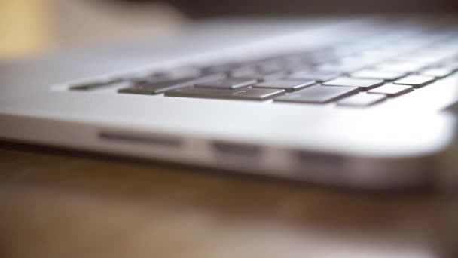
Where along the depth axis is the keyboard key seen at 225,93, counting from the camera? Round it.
24 cm
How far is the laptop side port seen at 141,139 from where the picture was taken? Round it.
21 cm
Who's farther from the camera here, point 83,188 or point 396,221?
point 83,188
